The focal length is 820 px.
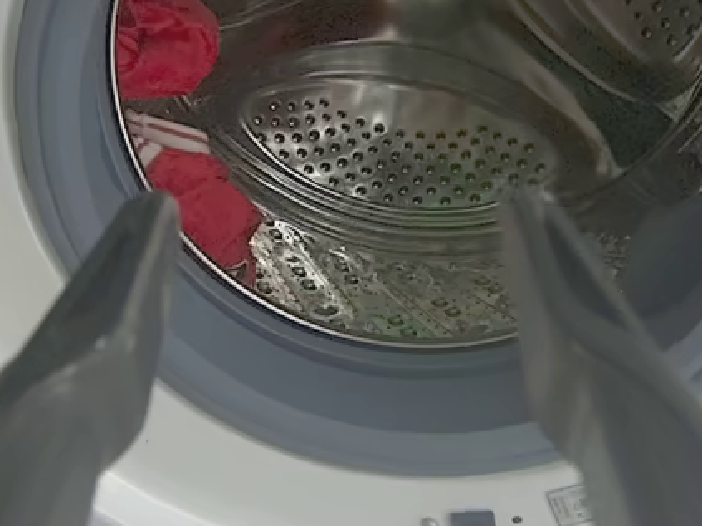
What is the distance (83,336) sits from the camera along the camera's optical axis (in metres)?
0.087

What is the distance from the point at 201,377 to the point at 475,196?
43.0cm

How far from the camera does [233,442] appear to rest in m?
0.438

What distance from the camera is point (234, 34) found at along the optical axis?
71.7 cm

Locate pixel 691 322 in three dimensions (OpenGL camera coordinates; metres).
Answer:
(0.150, -0.026, -0.369)

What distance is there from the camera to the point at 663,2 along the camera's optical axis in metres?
0.646

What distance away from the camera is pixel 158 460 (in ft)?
1.468

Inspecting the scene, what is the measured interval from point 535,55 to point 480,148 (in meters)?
0.102

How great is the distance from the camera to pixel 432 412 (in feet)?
1.403

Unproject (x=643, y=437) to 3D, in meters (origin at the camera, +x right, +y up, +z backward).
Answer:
(0.025, -0.015, -0.073)

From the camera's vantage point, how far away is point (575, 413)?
0.083m

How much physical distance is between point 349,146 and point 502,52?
0.546 feet

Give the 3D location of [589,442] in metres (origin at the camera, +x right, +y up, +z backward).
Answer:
(0.022, -0.017, -0.079)

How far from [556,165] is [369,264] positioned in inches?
7.71

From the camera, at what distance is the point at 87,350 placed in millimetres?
85

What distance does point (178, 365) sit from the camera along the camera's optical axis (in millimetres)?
407
